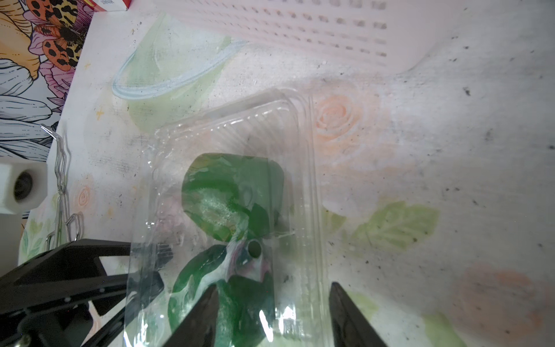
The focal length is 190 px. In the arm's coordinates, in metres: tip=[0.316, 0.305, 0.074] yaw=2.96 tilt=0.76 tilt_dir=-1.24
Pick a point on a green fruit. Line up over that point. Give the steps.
Green fruit: pixel (232, 188)
Spot straight below the gripper: (308, 264)
Error right in the image ≈ -0.041 m
Error up in the image ≈ 0.051 m
Image right, in the arm's axes = (cos(yaw), sin(yaw)) = (cos(2.96), sin(2.96)) = (-0.984, 0.181)
Image up, in the arm's axes = (-sin(yaw), cos(yaw)) = (-0.181, -0.984)
Move = error right · image right + error up · image up = -0.041 · (-0.984, 0.181) + 0.051 · (-0.181, -0.984) = (0.031, -0.058) m
New position = tip + move = (0.316, 0.305) + (0.031, -0.058) = (0.347, 0.247) m
Distance to move = √(0.031² + (-0.058)²) = 0.066 m
Already lined up (within 0.02 m)? 0.066 ≥ 0.02, so no
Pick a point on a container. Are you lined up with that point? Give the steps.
Container: pixel (228, 218)
Spot straight below the gripper: (308, 264)
Error right in the image ≈ -0.041 m
Error up in the image ≈ 0.032 m
Image right, in the arm's axes = (cos(yaw), sin(yaw)) = (cos(2.96), sin(2.96)) = (-0.984, 0.181)
Image up, in the arm's axes = (-sin(yaw), cos(yaw)) = (-0.181, -0.984)
Move = error right · image right + error up · image up = -0.041 · (-0.984, 0.181) + 0.032 · (-0.181, -0.984) = (0.035, -0.039) m
New position = tip + move = (0.316, 0.305) + (0.035, -0.039) = (0.351, 0.266) m
Distance to move = √(0.035² + (-0.039)²) = 0.052 m
Lined up (within 0.02 m)? 0.052 ≥ 0.02, so no
